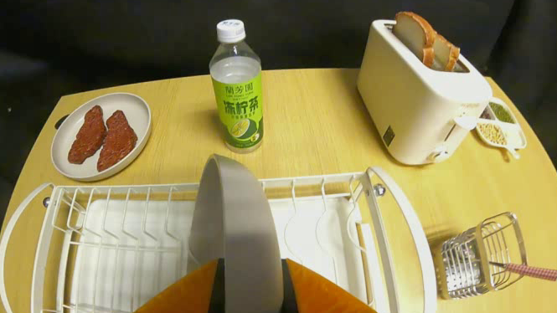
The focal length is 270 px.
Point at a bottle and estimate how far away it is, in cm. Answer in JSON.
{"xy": [238, 85], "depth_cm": 29.3}
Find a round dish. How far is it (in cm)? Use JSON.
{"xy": [103, 136], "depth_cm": 41.0}
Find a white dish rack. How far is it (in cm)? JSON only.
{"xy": [89, 253], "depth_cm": 29.5}
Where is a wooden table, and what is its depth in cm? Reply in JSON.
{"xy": [316, 118], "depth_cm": 44.4}
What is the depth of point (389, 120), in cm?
36.6
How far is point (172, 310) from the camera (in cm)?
8.6
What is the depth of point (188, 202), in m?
0.336
